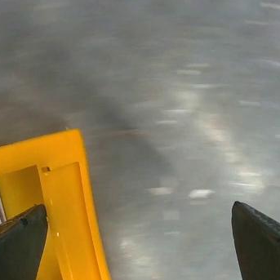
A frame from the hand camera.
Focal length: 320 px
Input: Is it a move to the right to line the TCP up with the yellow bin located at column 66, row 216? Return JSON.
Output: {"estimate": false}
